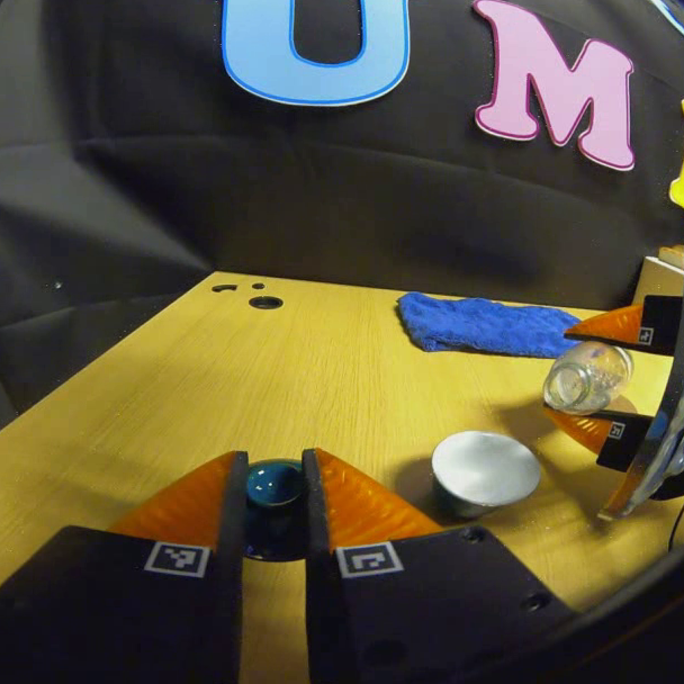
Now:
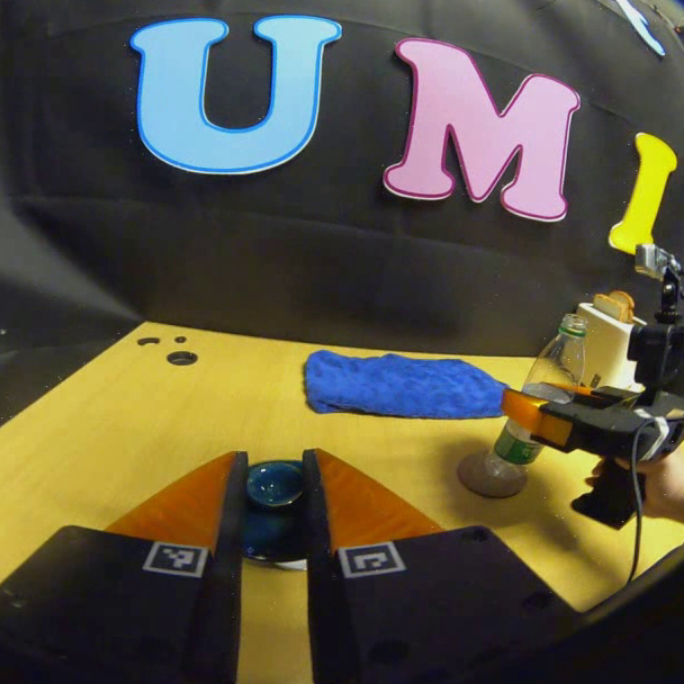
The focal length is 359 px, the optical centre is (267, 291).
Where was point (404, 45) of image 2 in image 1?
[479, 2]
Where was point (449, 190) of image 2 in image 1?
[534, 133]
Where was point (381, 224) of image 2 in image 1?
[473, 161]
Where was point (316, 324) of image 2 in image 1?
[400, 270]
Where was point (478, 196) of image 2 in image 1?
[560, 140]
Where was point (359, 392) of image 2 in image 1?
[465, 328]
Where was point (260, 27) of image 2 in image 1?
out of view
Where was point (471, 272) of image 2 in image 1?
[554, 218]
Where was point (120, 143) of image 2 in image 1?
[202, 81]
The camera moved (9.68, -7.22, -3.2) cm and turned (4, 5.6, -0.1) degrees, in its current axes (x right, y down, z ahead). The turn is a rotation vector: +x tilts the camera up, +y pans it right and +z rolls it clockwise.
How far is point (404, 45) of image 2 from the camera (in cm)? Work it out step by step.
Same point in image 1: (479, 2)
Lens distortion: too large to triangulate
Depth by eye ≈ 41.8 cm
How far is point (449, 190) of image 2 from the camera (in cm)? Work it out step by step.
Same point in image 1: (534, 133)
Lens distortion: too large to triangulate
Depth by eye ≈ 51.3 cm
